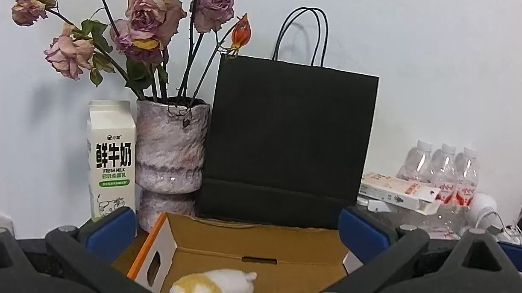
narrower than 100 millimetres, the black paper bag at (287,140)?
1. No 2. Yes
1
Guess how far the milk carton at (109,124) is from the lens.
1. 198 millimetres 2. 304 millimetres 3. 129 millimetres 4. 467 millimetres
4
